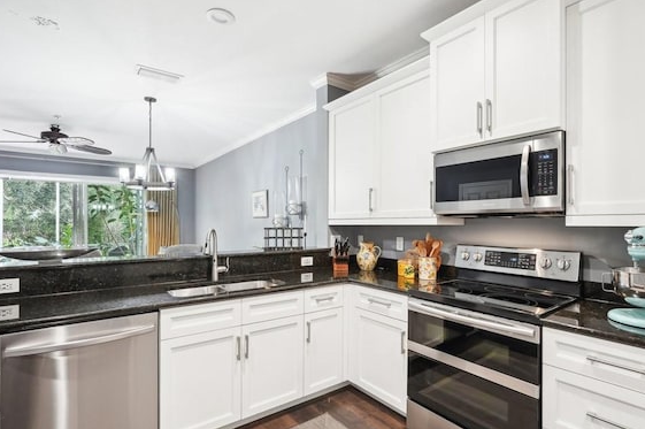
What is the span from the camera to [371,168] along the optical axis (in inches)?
106

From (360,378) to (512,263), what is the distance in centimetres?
131

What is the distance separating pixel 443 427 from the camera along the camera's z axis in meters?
1.80

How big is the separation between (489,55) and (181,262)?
2.31m

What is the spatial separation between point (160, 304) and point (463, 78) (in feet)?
6.89

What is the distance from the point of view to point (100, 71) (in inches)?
121

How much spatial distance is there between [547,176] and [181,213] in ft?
24.3

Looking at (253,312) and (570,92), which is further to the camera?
(253,312)

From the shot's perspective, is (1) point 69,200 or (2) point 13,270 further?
(1) point 69,200

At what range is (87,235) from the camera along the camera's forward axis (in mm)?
6648

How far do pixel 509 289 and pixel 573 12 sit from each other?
1470mm

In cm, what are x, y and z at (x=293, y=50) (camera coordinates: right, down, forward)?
(-22, -130, 267)

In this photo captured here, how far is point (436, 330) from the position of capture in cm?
185

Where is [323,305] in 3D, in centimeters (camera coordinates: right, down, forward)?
(1, 64, 237)

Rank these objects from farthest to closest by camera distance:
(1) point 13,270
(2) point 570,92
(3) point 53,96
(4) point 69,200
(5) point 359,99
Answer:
(4) point 69,200 > (3) point 53,96 > (5) point 359,99 > (1) point 13,270 > (2) point 570,92

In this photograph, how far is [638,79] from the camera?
4.55 feet

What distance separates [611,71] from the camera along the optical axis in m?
1.46

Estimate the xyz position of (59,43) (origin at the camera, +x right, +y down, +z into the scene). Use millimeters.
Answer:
(-1954, -1275, 2592)

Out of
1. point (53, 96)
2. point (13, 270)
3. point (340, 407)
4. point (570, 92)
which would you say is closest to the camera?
point (570, 92)

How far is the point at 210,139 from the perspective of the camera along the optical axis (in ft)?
18.4

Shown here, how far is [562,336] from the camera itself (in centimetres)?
135

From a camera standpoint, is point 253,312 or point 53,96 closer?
point 253,312

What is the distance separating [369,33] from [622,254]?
2064 mm
